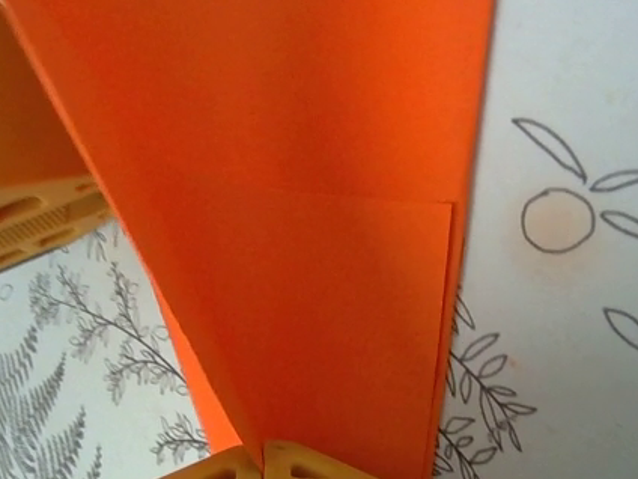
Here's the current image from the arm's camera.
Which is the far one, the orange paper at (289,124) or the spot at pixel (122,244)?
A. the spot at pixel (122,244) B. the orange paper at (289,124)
A. the spot at pixel (122,244)

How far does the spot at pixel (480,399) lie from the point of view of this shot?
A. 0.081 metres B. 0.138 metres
A. 0.081 metres

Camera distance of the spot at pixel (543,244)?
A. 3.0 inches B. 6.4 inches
A. 3.0 inches

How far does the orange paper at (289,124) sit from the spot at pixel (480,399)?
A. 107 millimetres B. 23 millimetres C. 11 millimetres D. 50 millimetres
D. 50 millimetres

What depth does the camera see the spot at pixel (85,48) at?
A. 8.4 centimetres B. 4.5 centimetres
A. 8.4 centimetres

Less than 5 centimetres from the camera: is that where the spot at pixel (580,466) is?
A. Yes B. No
B. No

